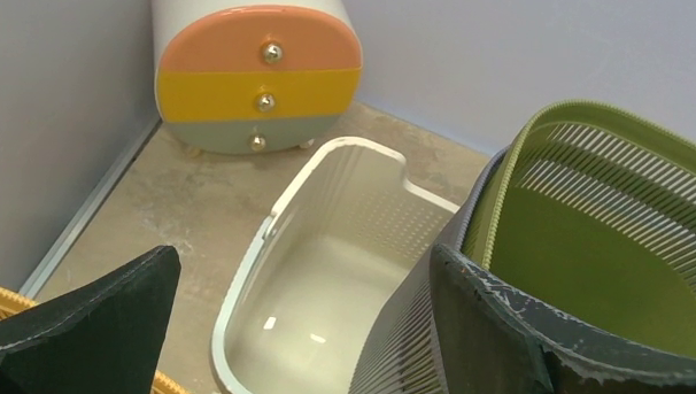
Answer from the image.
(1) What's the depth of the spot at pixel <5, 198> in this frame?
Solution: 18.6 in
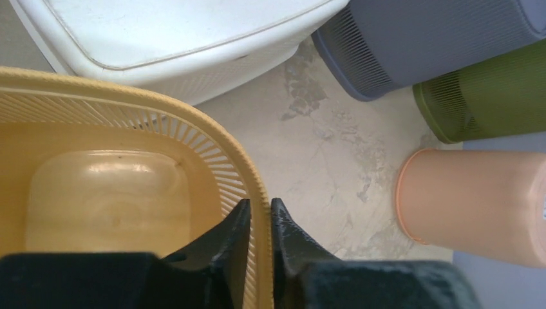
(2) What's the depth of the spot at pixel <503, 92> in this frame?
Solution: 21.4 in
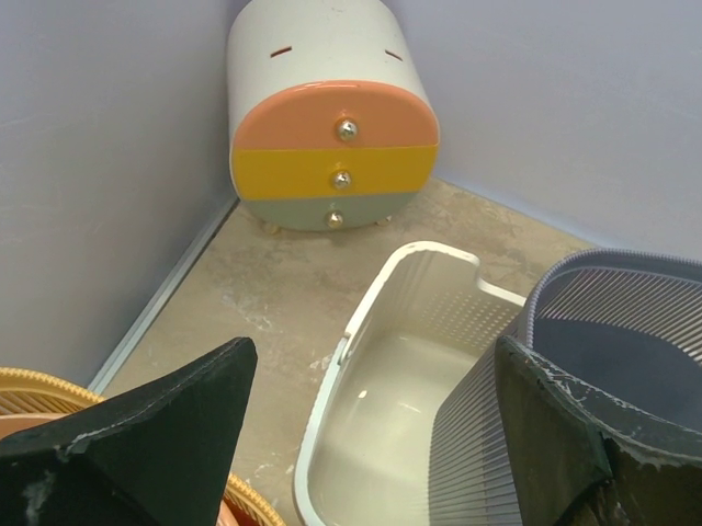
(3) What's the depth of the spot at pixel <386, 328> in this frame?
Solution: 22.9 in
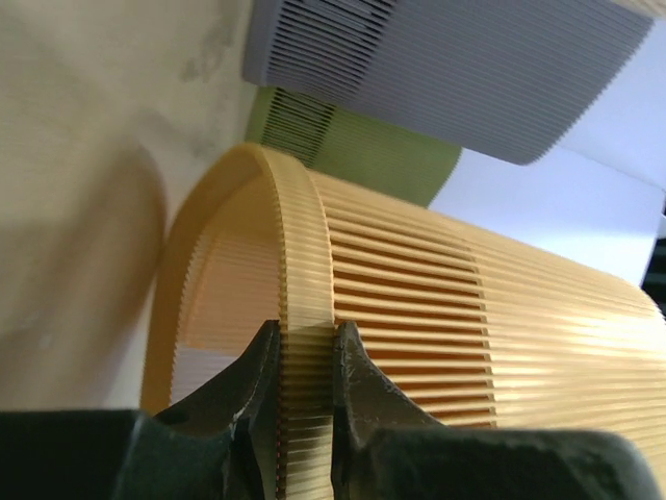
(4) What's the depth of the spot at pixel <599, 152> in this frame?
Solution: 37.0 in
